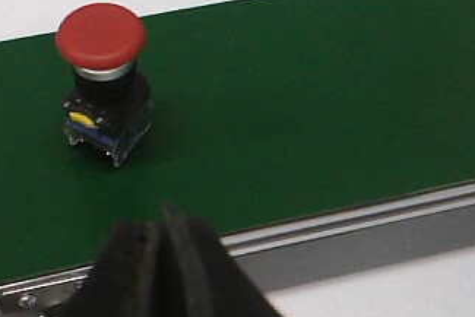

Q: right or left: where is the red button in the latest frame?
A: Left
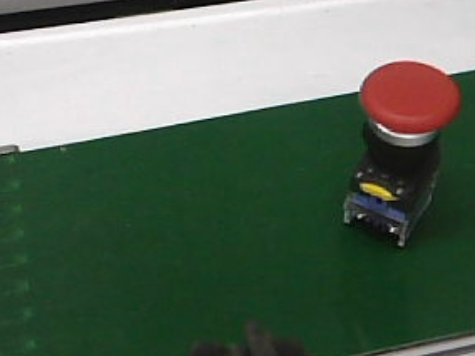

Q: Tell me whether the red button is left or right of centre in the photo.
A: Right
